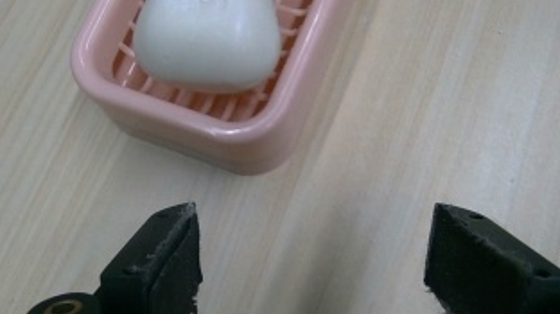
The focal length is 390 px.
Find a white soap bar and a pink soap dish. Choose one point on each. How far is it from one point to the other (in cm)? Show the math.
White soap bar: pixel (207, 31), depth ≈ 12.3 cm
Pink soap dish: pixel (236, 130), depth ≈ 13.1 cm
Gap in the image plane ≈ 3.1 cm
Depth gap = 13.1 - 12.3 = 0.8 cm
Distance = √(gap in the image plane² + depth gap²) = √(3.1² + 0.8²) = 3.2 cm
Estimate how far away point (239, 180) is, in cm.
16.0
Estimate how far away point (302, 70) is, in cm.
13.4
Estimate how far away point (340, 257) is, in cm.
15.2
